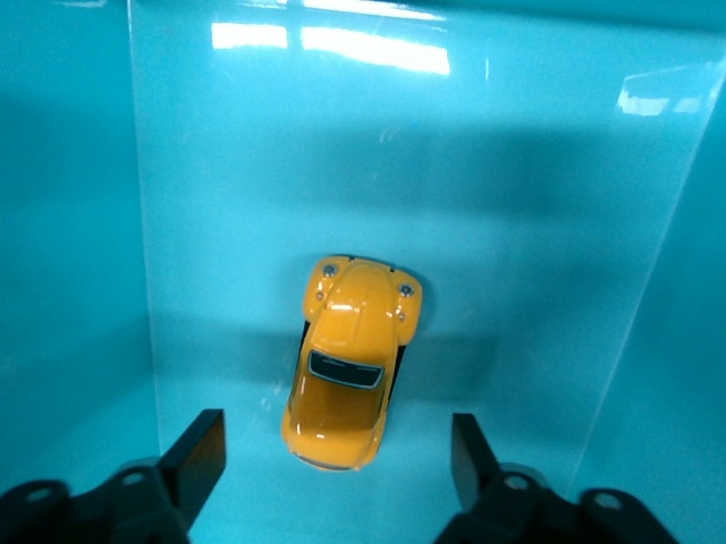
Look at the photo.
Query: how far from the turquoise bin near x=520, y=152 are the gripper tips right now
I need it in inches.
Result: 5.2 inches in a straight line.
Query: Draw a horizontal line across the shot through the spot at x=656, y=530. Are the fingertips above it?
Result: Yes.
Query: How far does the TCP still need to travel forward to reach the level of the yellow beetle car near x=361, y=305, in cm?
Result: The yellow beetle car near x=361, y=305 is 2.0 centimeters ahead.
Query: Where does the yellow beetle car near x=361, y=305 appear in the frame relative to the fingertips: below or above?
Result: In the frame, the yellow beetle car near x=361, y=305 is above the fingertips.
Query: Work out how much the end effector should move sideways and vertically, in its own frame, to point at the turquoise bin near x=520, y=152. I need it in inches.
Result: You'd move 2.8 inches to the right and 4.3 inches up.
